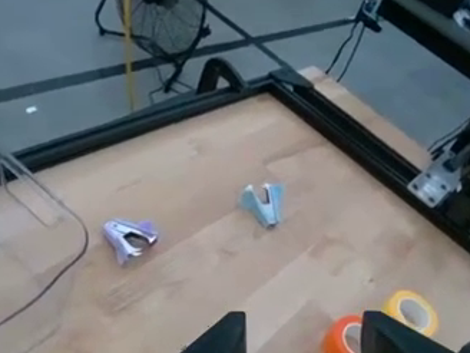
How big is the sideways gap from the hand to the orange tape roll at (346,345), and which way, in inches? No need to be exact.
Looks like 3 in right.
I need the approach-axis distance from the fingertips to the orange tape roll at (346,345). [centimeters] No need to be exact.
The orange tape roll at (346,345): 31 cm.
